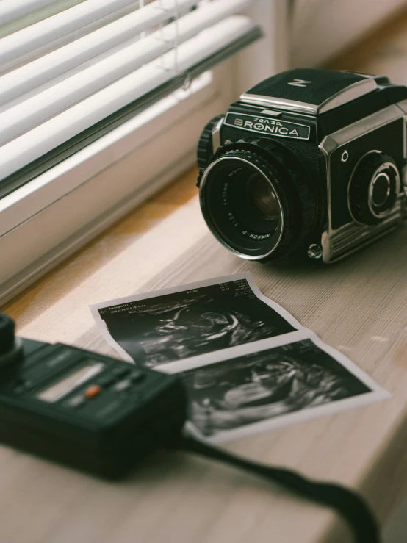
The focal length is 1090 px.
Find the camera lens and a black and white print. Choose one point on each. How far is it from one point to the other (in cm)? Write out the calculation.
Camera lens: pixel (254, 204), depth ≈ 62.2 cm
Black and white print: pixel (233, 357), depth ≈ 53.3 cm
Offset in the image plane ≈ 8.1 cm
Depth offset = 62.2 − 53.3 = 8.9 cm
Straight-line distance = √(offset in the image plane² + depth offset²) = √(8.1² + 8.9²) = 12.0 cm
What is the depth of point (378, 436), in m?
0.48
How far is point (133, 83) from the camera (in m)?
0.69
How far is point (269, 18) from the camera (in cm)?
80.4
